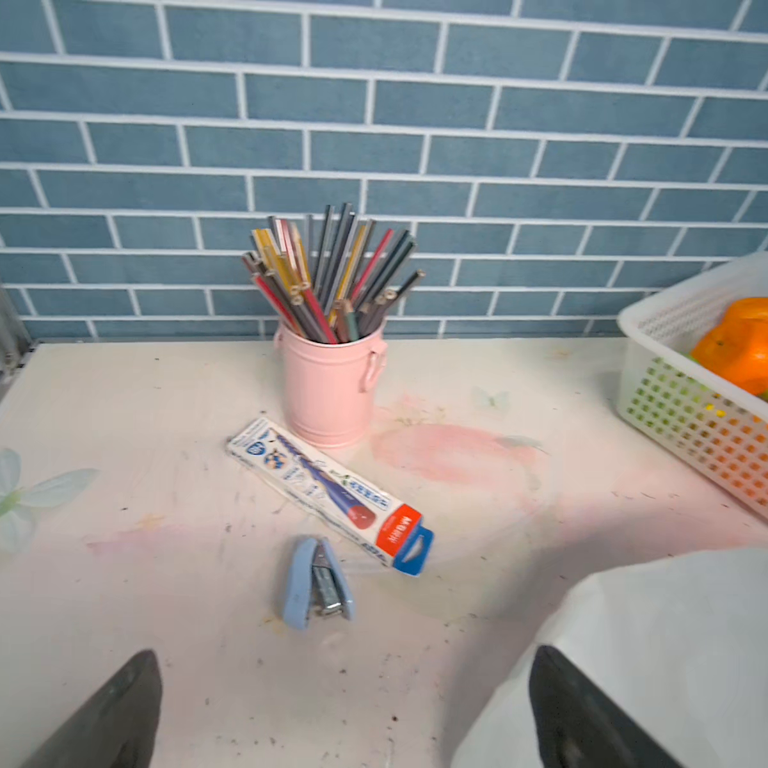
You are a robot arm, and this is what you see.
The horizontal direction the orange at [757, 305] must move in the image to reach the blue stapler is left.
toward the orange at [757, 305], the camera-relative depth direction for the blue stapler: farther
To place the orange at [757, 305] at the pink cup, the robot would have to move it horizontally to the left in the image.
The way the blue stapler must go, vertically in the frame, to land at the orange at [757, 305] is up.
the on-screen vertical direction for getting the pencil box at [368, 516] to the orange at [757, 305] is up
The vertical direction in the picture that takes the pencil box at [368, 516] to the pink cup is up.
Which way the orange at [757, 305] moves to reach the pencil box at [368, 516], left or right in the image: left.
